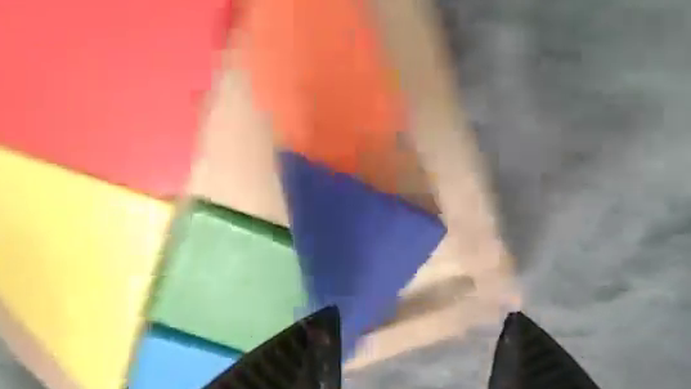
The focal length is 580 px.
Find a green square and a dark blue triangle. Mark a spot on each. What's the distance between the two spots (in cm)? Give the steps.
Green square: pixel (228, 289), depth ≈ 14.4 cm
Dark blue triangle: pixel (363, 241), depth ≈ 13.7 cm
Gap across the image ≈ 3.5 cm
Depth gap = 14.4 - 13.7 = 0.7 cm
Total distance = sqrt(gap across the image^2 + depth gap^2) = sqrt(3.5^2 + 0.7^2) = 3.6 cm
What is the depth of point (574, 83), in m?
0.125
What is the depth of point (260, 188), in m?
0.133
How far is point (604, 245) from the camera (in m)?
0.146
